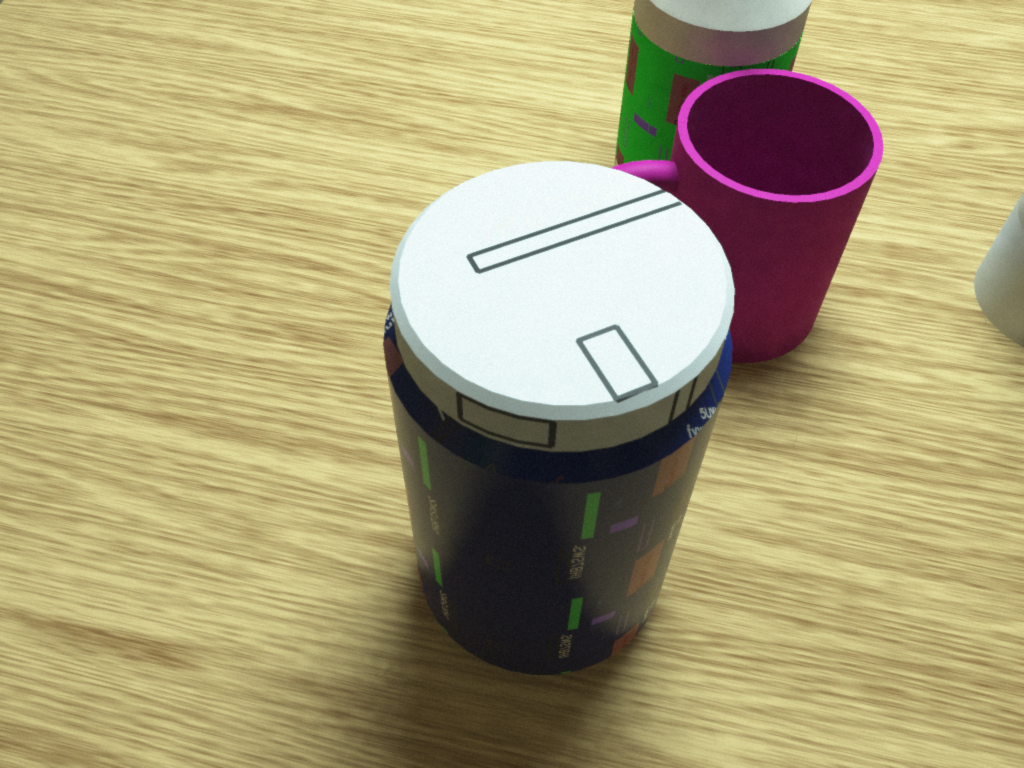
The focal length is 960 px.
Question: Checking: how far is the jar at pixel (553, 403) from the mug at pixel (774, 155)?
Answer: 21.6 cm

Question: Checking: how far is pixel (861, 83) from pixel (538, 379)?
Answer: 34.7 cm

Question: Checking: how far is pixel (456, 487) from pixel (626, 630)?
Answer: 9.4 cm

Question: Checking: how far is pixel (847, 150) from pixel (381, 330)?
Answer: 17.8 cm

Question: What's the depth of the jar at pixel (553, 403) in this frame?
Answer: 17.8 cm

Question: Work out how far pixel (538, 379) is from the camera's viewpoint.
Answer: 18.1 cm

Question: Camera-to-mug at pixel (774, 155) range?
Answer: 35.4 cm

